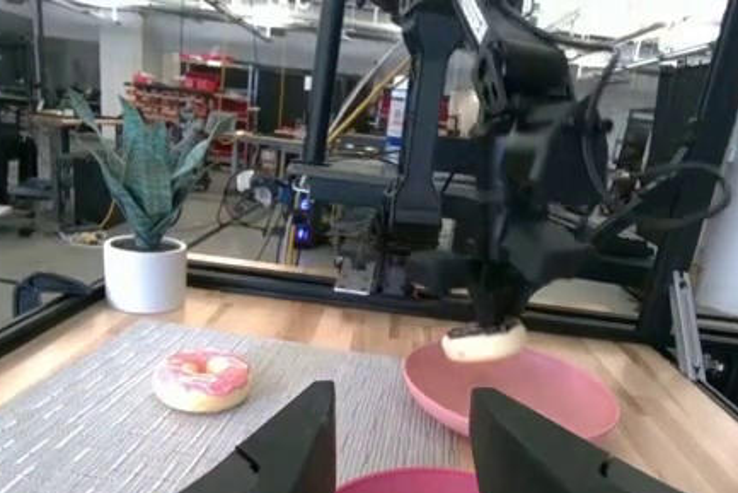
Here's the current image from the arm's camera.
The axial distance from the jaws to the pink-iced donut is 13.6 inches.
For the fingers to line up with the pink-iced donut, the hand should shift 6.0 inches to the left.
